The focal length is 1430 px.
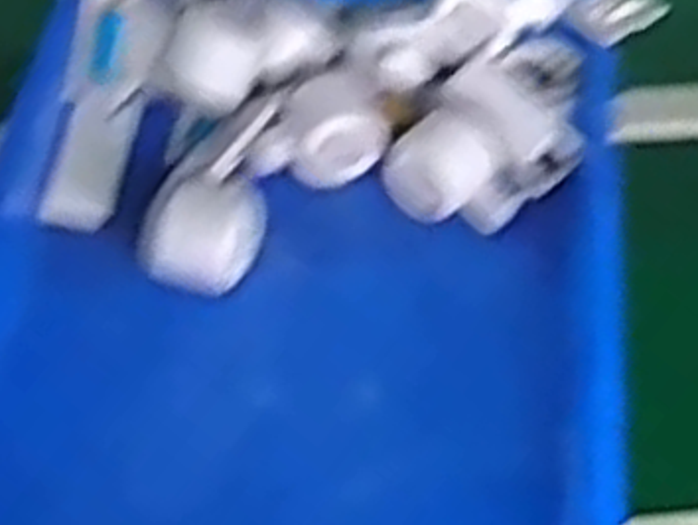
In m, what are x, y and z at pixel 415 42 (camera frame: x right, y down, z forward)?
(0.043, -0.143, 0.932)

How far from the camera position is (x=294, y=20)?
3.149 feet

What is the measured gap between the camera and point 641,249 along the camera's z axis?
0.86 metres

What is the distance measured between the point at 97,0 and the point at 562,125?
312 mm

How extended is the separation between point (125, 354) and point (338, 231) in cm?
16.1

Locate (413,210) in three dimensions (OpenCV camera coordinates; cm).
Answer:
(4.0, -3.3, 89.7)

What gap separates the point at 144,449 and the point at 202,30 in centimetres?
30.0

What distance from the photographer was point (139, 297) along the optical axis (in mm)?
852

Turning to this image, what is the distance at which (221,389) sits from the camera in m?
0.81

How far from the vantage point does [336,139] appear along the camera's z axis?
910mm

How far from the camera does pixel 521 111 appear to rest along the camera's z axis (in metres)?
0.92

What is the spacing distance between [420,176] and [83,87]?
0.23 metres

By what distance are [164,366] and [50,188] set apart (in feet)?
0.48

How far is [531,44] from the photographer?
0.94 metres

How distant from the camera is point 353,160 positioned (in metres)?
0.93

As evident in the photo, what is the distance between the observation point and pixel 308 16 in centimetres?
96.3

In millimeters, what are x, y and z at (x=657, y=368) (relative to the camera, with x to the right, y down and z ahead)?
(177, 61, 816)

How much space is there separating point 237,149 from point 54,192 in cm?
11.6
